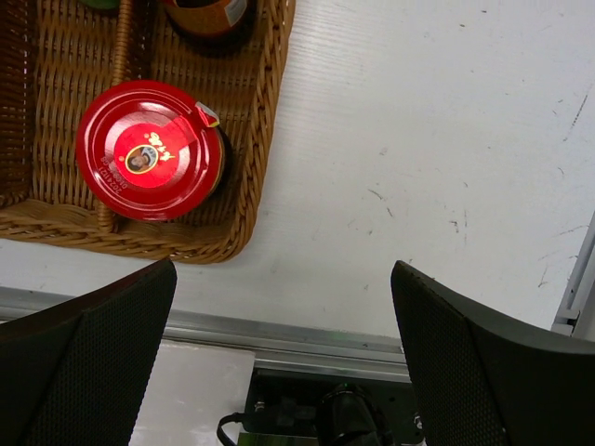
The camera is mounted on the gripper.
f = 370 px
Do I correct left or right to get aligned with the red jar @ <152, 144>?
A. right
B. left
B. left
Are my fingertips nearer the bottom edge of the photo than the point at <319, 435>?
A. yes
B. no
B. no
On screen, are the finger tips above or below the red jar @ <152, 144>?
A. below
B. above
A. below
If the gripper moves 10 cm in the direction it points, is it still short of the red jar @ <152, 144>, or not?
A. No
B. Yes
A. No
